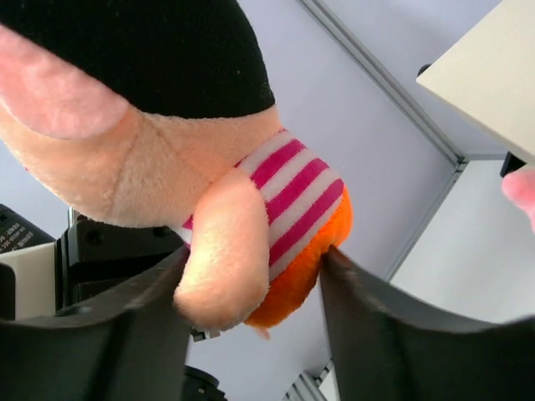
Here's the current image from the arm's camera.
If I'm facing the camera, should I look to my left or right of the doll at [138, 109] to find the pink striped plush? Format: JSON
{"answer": "left"}
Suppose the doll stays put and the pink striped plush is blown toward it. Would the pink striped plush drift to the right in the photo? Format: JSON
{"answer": "no"}
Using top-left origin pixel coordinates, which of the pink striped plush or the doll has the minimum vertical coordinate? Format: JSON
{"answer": "the doll"}
